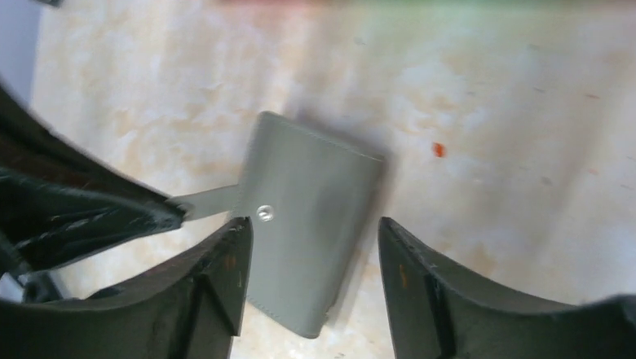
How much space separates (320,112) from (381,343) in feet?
0.425

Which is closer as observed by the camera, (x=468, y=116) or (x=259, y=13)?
(x=468, y=116)

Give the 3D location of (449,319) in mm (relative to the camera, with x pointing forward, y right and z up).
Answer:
(67, 25, -27)

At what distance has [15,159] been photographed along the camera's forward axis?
0.160 meters

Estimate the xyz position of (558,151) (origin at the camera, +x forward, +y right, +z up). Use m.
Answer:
(0.135, 0.094, 0.011)

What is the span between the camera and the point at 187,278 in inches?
3.27

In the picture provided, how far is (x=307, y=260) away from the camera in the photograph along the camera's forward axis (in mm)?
193

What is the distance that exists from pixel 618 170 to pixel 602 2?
0.205 feet

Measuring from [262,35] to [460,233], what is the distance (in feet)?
0.582

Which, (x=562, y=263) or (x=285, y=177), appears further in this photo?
(x=285, y=177)

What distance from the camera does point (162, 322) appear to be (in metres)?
0.065

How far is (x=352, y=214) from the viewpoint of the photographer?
18.0cm

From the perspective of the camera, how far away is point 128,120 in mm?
354

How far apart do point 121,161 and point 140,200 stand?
0.194 metres

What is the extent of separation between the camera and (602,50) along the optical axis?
127mm

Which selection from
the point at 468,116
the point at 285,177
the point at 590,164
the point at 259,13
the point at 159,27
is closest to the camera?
the point at 590,164

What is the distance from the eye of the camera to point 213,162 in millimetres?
268

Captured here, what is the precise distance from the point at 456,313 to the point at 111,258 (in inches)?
15.76

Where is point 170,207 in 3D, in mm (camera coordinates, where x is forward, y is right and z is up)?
(211, -88, -17)

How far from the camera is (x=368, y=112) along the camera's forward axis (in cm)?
18.6

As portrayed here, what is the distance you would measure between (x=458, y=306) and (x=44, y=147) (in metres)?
0.202

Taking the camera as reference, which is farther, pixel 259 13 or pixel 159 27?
pixel 159 27

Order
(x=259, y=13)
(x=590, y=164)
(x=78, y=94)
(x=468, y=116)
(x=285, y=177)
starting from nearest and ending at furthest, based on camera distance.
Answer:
(x=590, y=164) → (x=468, y=116) → (x=285, y=177) → (x=259, y=13) → (x=78, y=94)
